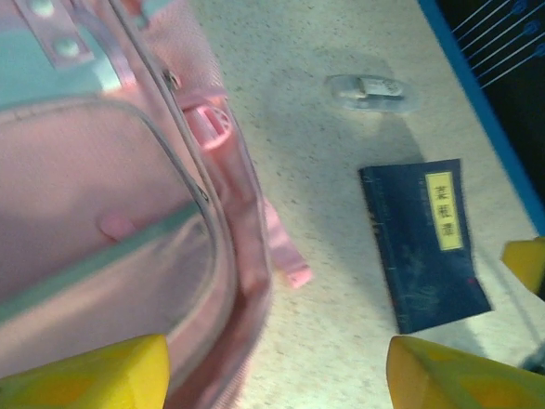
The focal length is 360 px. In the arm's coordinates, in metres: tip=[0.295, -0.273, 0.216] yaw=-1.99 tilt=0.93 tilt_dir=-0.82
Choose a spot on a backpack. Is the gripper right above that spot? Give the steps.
Backpack: pixel (86, 204)
Going straight down, the gripper lands at: (149, 355)
Offset right in the image ≈ -0.056 m
Offset up in the image ≈ 0.080 m
Image right, in the arm's axes = (cos(yaw), sin(yaw)) = (cos(-1.99), sin(-1.99)) = (-0.407, -0.913)
Image up, in the arm's axes = (-sin(yaw), cos(yaw)) = (0.913, -0.407)
Move = offset right × image right + offset up × image up = -0.056 × (-0.407, -0.913) + 0.080 × (0.913, -0.407) = (0.096, 0.019) m
Goal = tip + move = (0.295, -0.273) + (0.096, 0.019) = (0.391, -0.254) m
Length of the move = √(0.096² + 0.019²) = 0.098 m
Lined up (within 0.02 m)? 0.098 ≥ 0.02, so no
